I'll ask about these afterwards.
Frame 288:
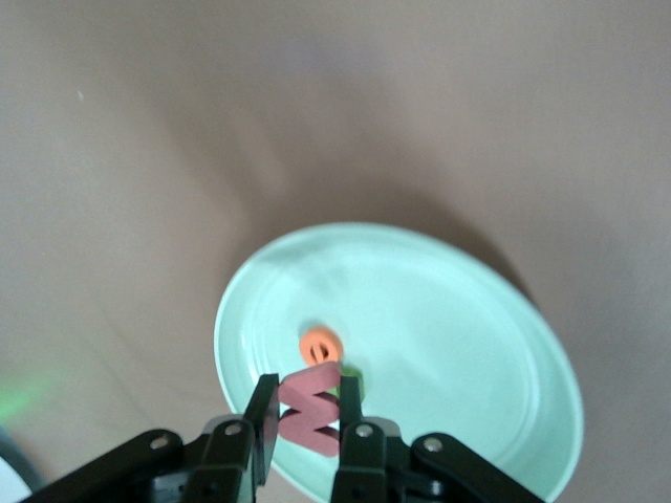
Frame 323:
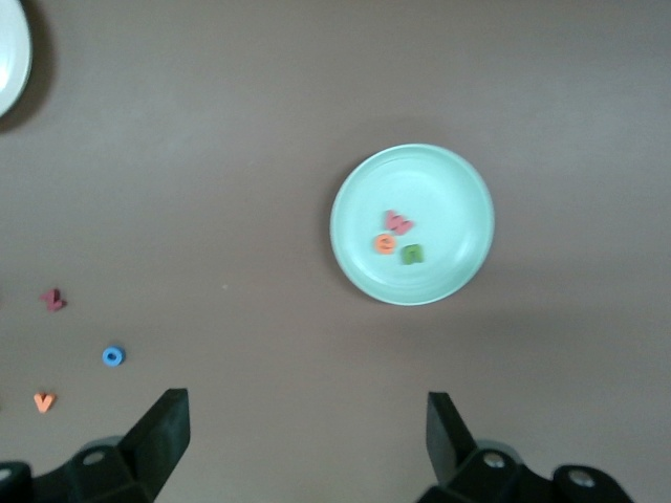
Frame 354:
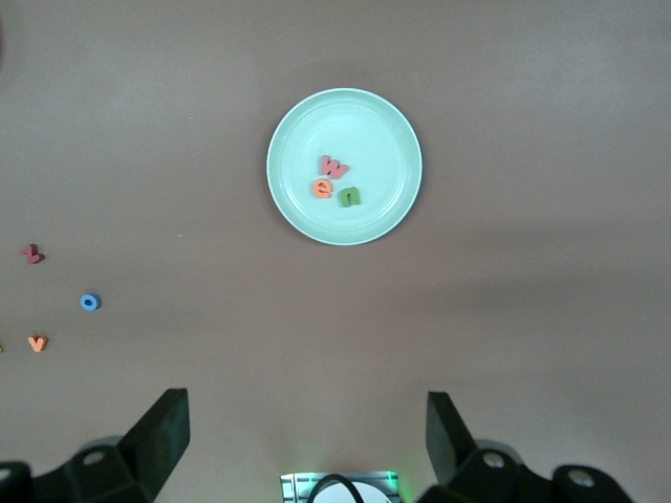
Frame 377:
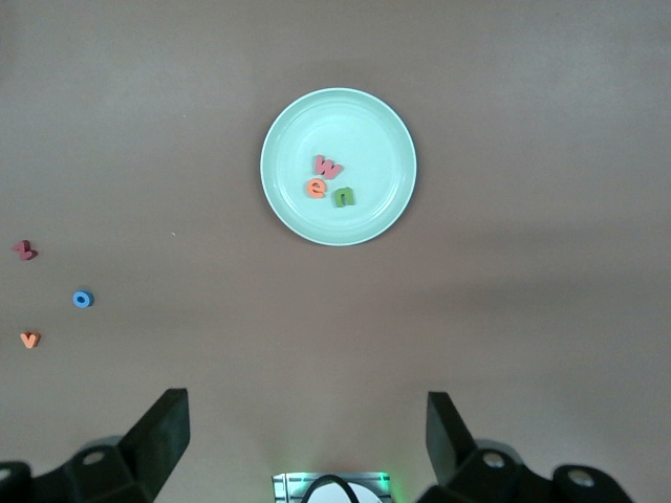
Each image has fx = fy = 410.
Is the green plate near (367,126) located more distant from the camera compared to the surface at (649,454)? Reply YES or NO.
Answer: NO.
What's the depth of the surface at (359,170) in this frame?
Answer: ~53.4 cm.
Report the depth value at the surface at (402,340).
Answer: ~60.3 cm.
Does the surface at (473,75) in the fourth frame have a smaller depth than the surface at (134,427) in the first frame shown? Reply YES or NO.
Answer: NO.
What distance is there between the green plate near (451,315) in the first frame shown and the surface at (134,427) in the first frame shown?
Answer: ~31.1 cm.
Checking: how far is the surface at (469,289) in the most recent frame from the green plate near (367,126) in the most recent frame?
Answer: ~26.9 cm.
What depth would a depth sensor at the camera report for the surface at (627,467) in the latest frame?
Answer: ~65.4 cm.
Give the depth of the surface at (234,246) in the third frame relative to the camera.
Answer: ~57.3 cm.
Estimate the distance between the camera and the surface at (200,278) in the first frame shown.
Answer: ~26.5 cm.
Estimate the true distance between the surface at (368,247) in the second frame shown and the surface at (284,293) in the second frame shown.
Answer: ~12.4 cm.
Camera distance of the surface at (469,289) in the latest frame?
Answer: ~58.0 cm.
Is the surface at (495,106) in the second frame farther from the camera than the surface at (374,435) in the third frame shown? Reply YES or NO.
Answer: NO.
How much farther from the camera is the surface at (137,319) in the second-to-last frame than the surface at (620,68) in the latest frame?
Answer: 10.6 cm.
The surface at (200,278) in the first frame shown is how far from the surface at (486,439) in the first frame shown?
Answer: ~19.7 cm.
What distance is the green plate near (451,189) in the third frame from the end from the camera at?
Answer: ~50.6 cm.
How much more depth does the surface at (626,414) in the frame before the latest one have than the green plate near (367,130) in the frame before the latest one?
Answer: ~10.9 cm.
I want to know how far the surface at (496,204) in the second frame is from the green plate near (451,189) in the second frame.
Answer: ~6.6 cm.
